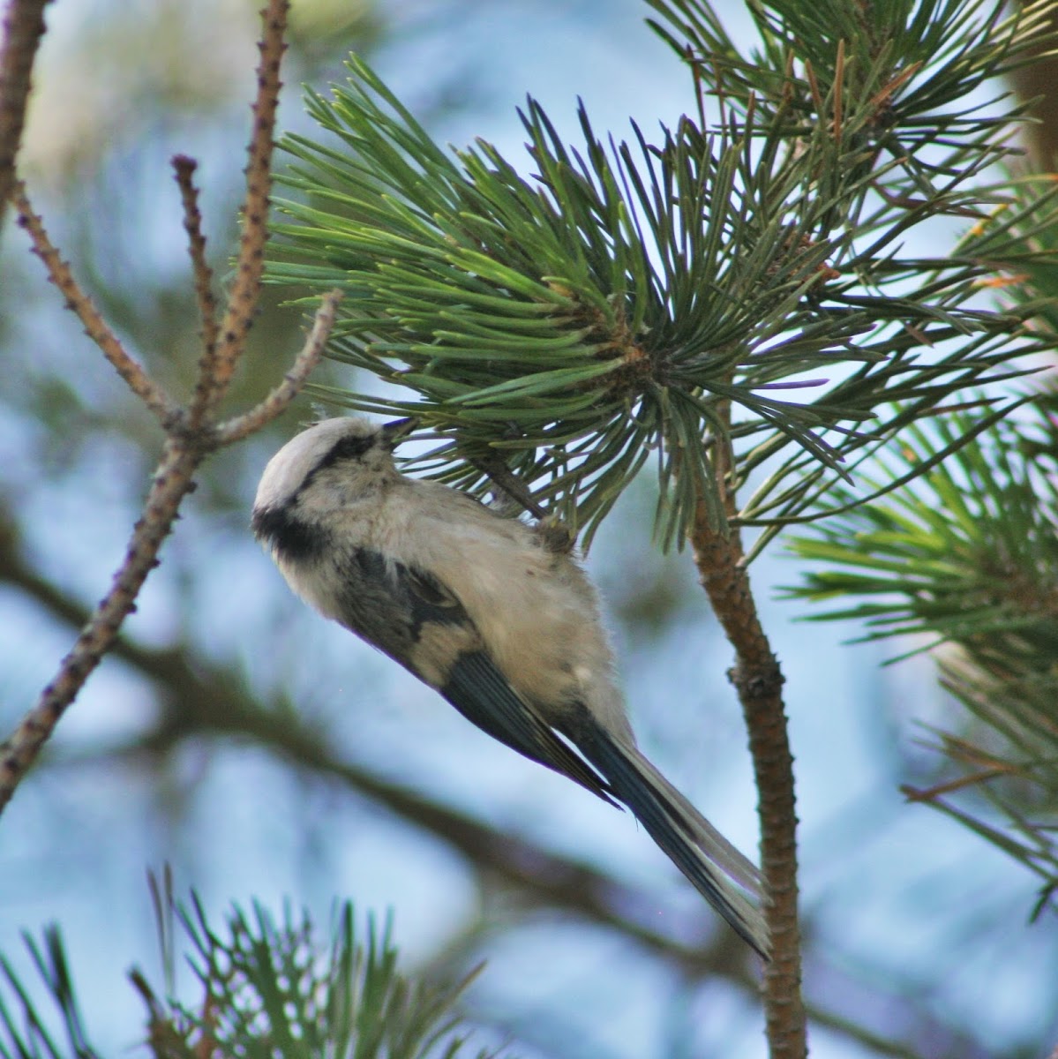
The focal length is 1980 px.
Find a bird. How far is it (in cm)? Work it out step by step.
Location: (480, 627)
Edges: (289, 440), (768, 936)
Apparent size = sqrt((768 - 289)^2 + (936 - 440)^2) = 690 px
Real size ≈ 11.8 cm
Depth = focal length * real size / apparent size = 1980 * 11.8 / 690 = 33.9 cm
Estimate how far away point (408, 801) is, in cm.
42.1
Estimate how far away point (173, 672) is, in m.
0.41
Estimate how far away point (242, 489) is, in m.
0.41
